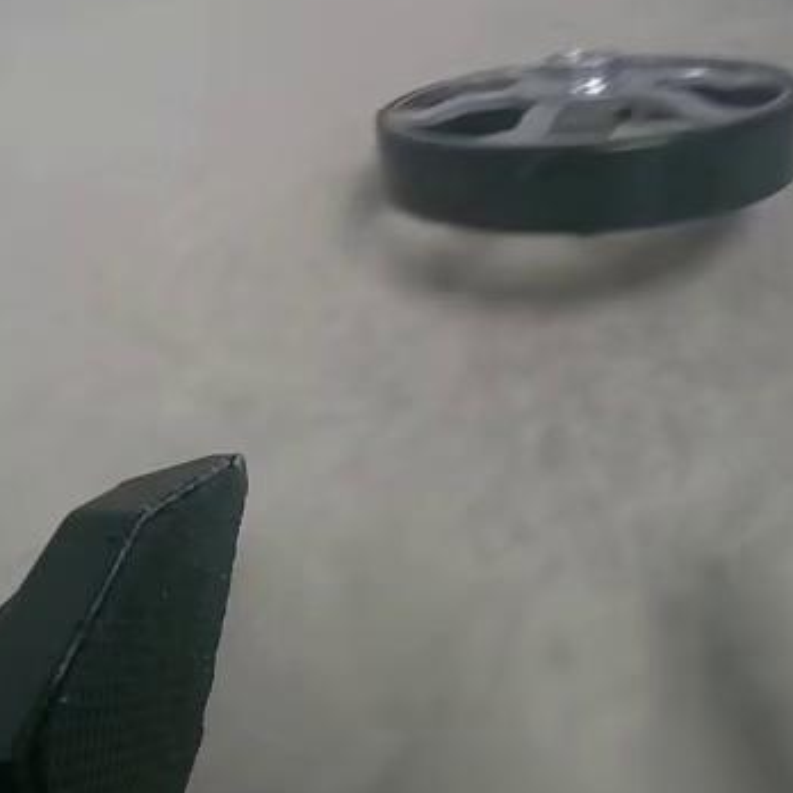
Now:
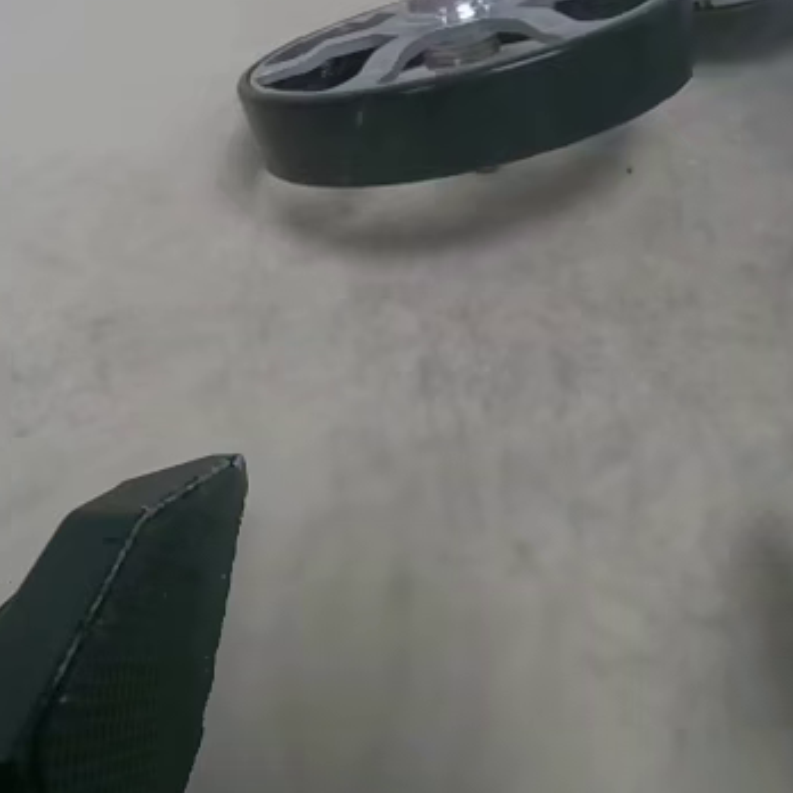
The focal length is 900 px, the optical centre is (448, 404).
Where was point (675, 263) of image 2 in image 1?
[766, 318]
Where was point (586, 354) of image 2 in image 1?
[691, 405]
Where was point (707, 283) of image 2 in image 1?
out of view
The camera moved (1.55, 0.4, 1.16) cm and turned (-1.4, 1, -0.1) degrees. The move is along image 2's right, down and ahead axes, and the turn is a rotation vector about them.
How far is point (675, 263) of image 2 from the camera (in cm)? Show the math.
In image 1: (766, 318)
Lens distortion: small
Without the rotation = (766, 318) rotated by (1.4, -1, 0.1) degrees = (749, 297)
Disparity in x = 749 - 675 = 74 px
Pixels from centre = 749 - 448 = 301 px
Depth = (focal length * move right - pixels from centre * move ahead) / disparity = (900 * 1.55 - 301 * 1.16) / 74 = (1395 - 349.16) / 74 = 1045.84 / 74 = 14.1 cm
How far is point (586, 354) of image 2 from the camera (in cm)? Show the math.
In image 1: (691, 405)
Lens distortion: small
Without the rotation = (691, 405) rotated by (1.4, -1, 0.1) degrees = (674, 383)
Disparity in x = 674 - 586 = 88 px
Pixels from centre = 674 - 448 = 226 px
Depth = (focal length * move right - pixels from centre * move ahead) / disparity = (900 * 1.55 - 226 * 1.16) / 88 = (1395 - 262.16) / 88 = 1132.84 / 88 = 12.9 cm
